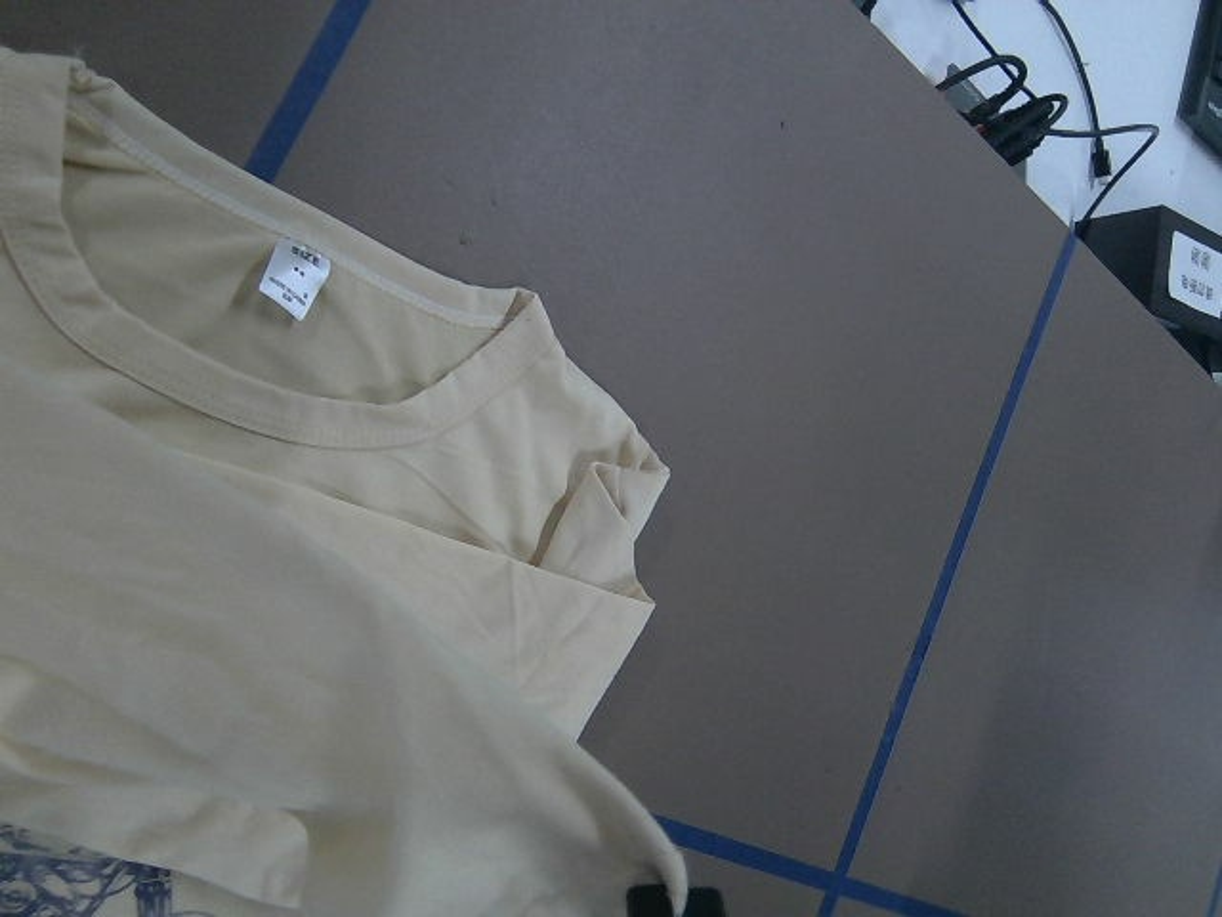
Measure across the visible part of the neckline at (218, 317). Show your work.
Real span ≈ 8.1 cm
Edges: (177, 399), (283, 192)
Span in the image = sqrt((283 - 177)^2 + (399 - 192)^2) = 233 px
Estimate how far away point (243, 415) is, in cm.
30.9
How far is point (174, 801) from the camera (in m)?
0.297
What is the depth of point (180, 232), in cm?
29.6
